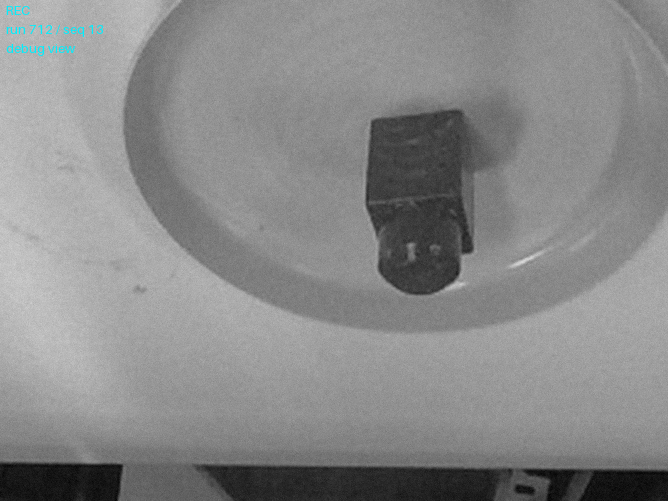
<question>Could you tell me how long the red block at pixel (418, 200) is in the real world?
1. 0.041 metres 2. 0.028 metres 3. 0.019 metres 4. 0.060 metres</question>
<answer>4.</answer>
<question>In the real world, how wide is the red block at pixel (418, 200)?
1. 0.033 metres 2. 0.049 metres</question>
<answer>1.</answer>
